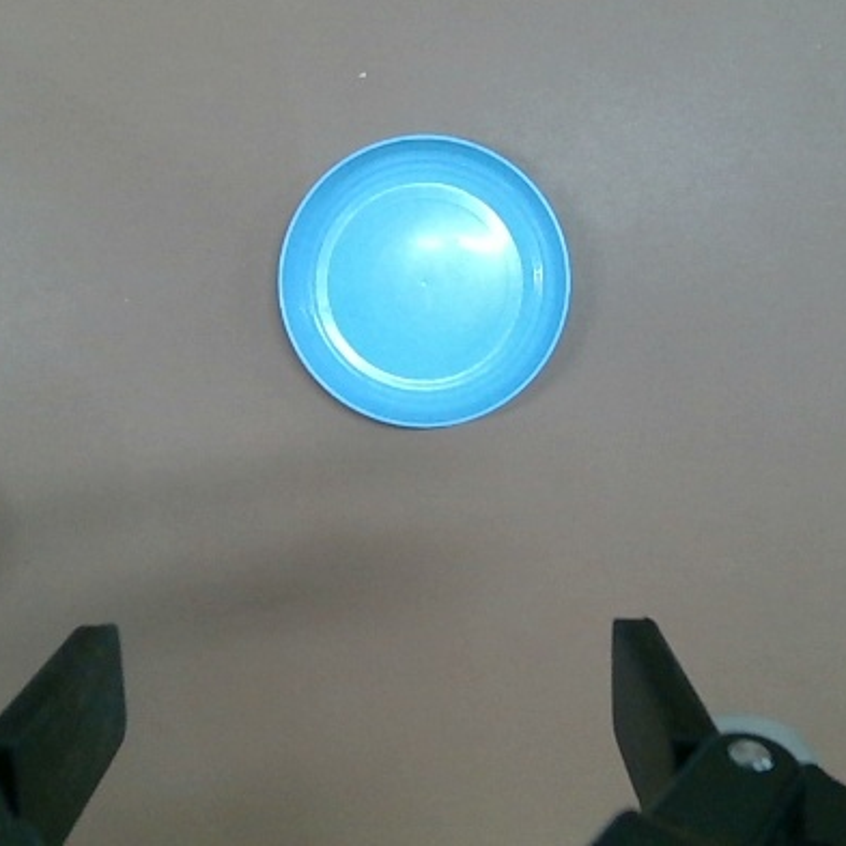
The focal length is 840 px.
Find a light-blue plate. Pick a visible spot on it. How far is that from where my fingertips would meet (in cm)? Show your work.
Where the fingertips would meet: pixel (368, 636), depth ≈ 16.4 cm
Light-blue plate: pixel (425, 263), depth ≈ 57.9 cm
Ahead = object depth − fingertip depth = 57.9 − 16.4 = 41.5 cm
Right of the fingertips ≈ 1.2 cm
Down from the fingertips ≈ -10.8 cm
Total distance = √(ahead² + right² + down²) = √(41.5² + 1.2² + (-10.8)²) = 42.9 cm
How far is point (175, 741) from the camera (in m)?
0.61
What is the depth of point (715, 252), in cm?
57.8
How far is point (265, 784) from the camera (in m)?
0.60
